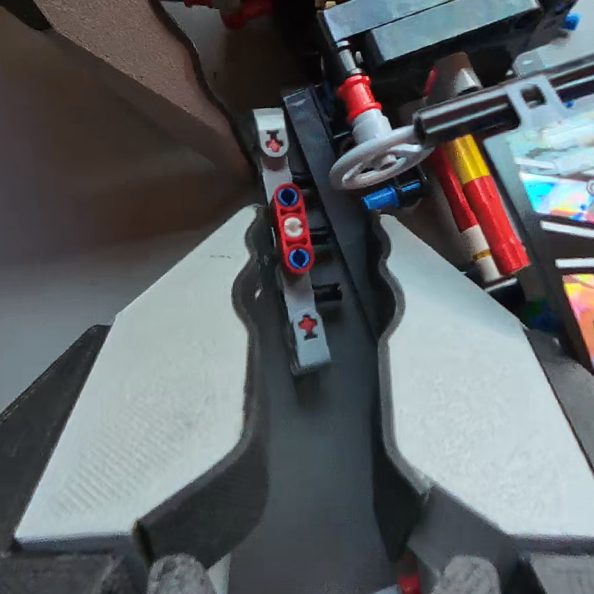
Input: Find out if the point at (56, 410) is farther than 150 millimeters from the camera
Reply YES or NO.
Output: NO
Input: What depth would a depth sensor at the camera report for the point at (108, 199)?
Output: Around 165 millimeters.
Input: The point at (419, 24) is it farther from camera than the point at (289, 40)? Reply YES or NO.
Output: NO
Input: I need to know which of the point at (418, 54) and the point at (535, 429) is farther from the camera.
Output: Farther: the point at (418, 54)
Input: The point at (418, 54) to the point at (289, 40), how far?
Output: About 61 millimeters apart.
